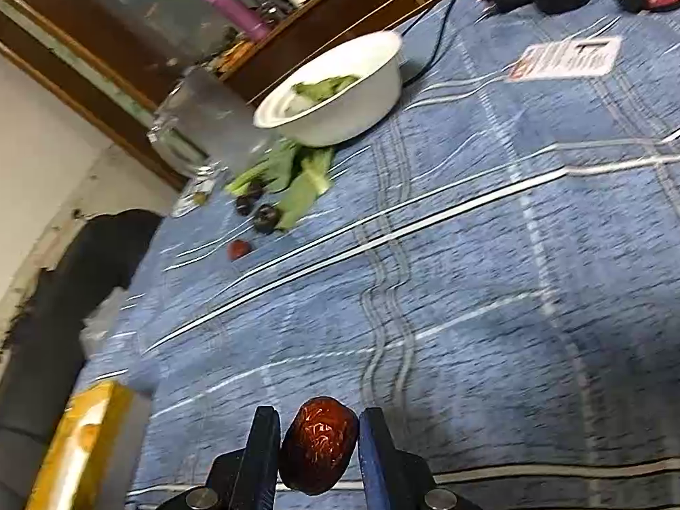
1. Along the camera's depth axis, is the white bowl at pixel 367,97 closer or farther than the brown fruit at pixel 318,443?
A. closer
B. farther
B
2. Is the brown fruit at pixel 318,443 less than 4 cm wide from edge to edge?
A. Yes
B. No
A
3. In image coordinates, must the brown fruit at pixel 318,443 move up or down to reach the white bowl at pixel 367,97?
A. down
B. up
B
